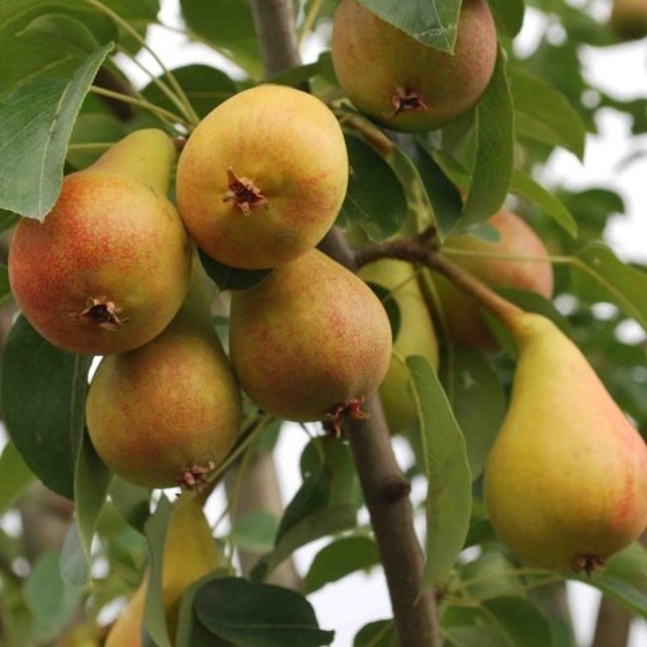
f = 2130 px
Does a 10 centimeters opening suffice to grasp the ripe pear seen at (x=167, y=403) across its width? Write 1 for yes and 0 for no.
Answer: 1
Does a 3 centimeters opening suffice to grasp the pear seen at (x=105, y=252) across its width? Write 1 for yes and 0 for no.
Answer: 0
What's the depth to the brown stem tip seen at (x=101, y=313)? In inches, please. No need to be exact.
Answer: Somewhere near 28 inches.
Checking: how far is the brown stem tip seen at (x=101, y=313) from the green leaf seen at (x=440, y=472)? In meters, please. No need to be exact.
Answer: I get 0.17 meters.
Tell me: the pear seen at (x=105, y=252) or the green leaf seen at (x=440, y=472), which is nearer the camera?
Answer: The pear is the nearer one.
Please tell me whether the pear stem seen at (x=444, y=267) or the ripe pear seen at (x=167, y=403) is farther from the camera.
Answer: The pear stem is further.
